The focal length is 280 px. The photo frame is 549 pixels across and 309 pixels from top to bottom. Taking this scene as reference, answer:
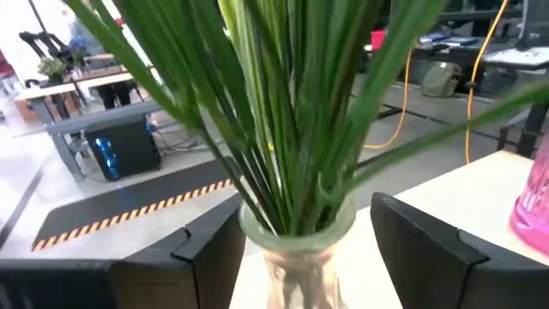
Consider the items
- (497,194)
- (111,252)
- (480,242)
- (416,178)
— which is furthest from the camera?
(416,178)

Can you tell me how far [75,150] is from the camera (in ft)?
8.67

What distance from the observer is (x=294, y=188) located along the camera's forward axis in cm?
8.3

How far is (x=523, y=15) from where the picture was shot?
224.4cm

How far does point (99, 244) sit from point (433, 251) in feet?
7.02

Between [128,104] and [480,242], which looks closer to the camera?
[480,242]

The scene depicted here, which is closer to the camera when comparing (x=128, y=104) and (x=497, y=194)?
(x=497, y=194)

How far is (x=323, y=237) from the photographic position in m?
0.09

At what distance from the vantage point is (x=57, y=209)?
86.08 inches

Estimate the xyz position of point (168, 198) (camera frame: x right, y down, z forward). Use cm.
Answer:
(-84.8, 32.4, 216.4)

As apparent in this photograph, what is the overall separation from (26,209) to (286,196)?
298.5cm

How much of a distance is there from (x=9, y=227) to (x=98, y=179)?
27.51 inches

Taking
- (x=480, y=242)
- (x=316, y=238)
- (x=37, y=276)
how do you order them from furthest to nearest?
(x=316, y=238)
(x=480, y=242)
(x=37, y=276)

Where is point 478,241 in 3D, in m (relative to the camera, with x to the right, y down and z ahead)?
(0.048, 0.020, 0.066)

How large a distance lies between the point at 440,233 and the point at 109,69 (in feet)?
10.25

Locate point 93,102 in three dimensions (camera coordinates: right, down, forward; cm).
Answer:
(-186.5, -55.4, 278.9)

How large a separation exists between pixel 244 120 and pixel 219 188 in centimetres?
220.2

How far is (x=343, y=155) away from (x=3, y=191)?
11.583 feet

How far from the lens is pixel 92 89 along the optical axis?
8.917 ft

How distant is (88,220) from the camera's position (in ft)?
6.64

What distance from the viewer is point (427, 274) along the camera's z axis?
70mm

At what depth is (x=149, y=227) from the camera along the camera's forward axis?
6.161 ft

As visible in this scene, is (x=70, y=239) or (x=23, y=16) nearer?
(x=70, y=239)
